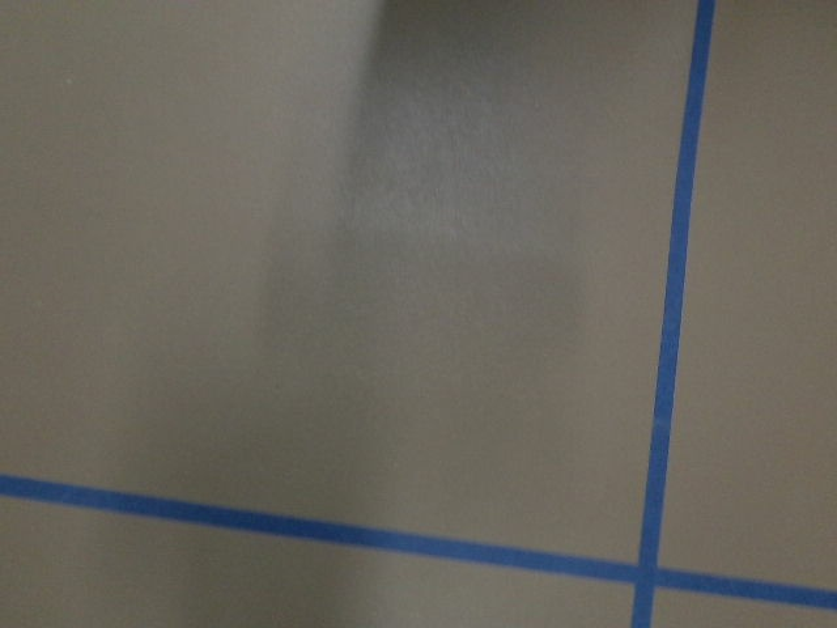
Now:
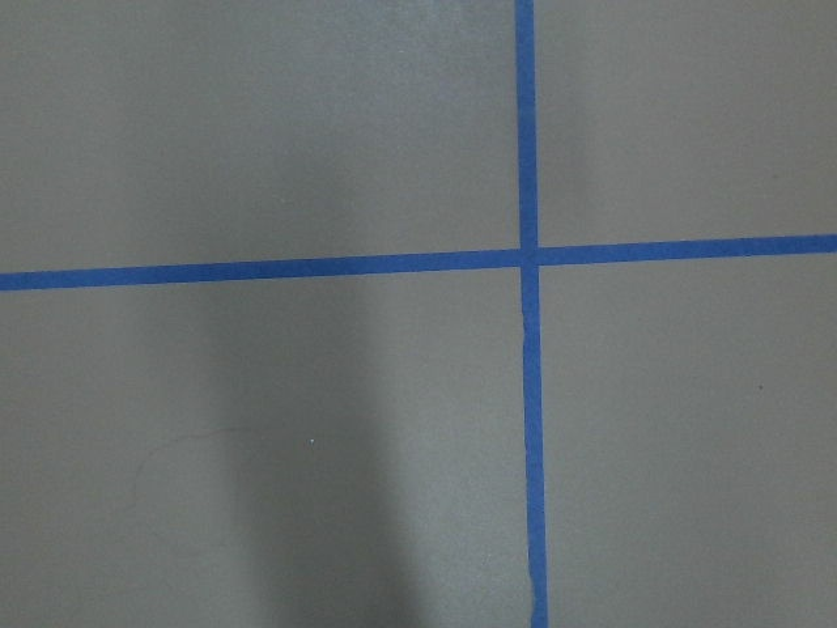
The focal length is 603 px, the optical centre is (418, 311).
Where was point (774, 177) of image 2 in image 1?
out of view
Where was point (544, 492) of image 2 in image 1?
out of view
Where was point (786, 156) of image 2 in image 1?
out of view
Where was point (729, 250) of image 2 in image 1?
out of view
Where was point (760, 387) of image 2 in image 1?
out of view
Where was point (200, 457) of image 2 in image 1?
out of view
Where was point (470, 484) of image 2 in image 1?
out of view
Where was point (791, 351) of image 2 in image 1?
out of view
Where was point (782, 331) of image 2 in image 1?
out of view
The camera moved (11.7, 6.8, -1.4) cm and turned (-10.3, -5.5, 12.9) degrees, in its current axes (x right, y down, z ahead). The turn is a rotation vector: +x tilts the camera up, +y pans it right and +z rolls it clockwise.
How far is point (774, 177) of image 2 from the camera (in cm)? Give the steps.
Match in image 1: out of view, so can't triangulate
Depth ≈ 32.6 cm
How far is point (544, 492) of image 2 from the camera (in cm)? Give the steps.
Match in image 1: out of view, so can't triangulate
Depth ≈ 34.4 cm
